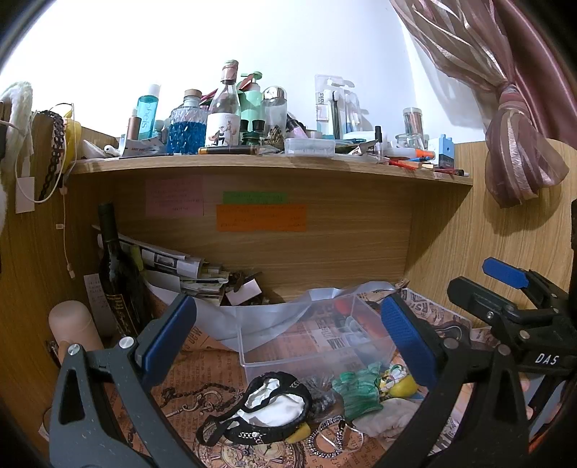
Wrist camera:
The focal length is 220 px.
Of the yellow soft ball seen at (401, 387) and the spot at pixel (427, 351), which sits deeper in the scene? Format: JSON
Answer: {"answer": "yellow soft ball seen at (401, 387)"}
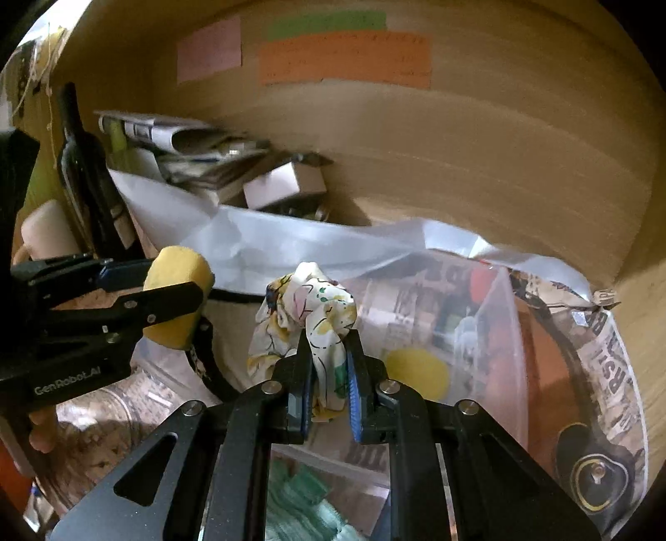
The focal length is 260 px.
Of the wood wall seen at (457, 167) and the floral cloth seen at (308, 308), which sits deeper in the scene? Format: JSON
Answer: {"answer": "wood wall"}
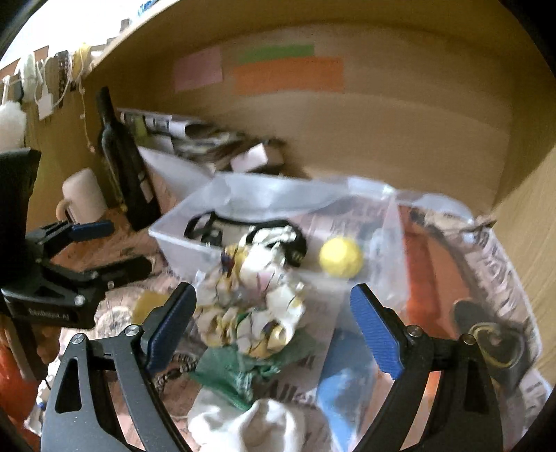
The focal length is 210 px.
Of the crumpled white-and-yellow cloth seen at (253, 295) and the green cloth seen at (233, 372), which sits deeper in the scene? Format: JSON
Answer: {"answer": "crumpled white-and-yellow cloth"}
